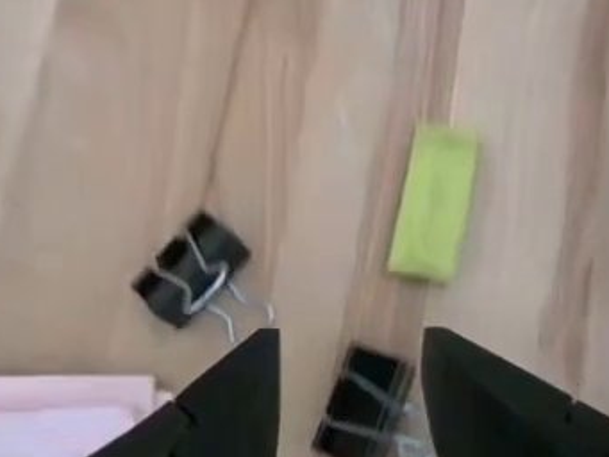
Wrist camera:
How far does the binder clip seen at column 358, row 409 sit from the spot at column 186, row 56?
125 mm.
distance from camera to the spot at column 43, row 241?
181 mm.
Is the distance from the camera to the spot at column 186, row 56 greater than the distance to the binder clip seen at column 358, row 409? Return a boolean.
True
Find the depth of the spot at column 204, row 456.
60 mm.
depth from camera for the spot at column 377, row 93
186 mm.
How far off is the spot at column 179, row 125 from whoever took this picture?
187 mm.
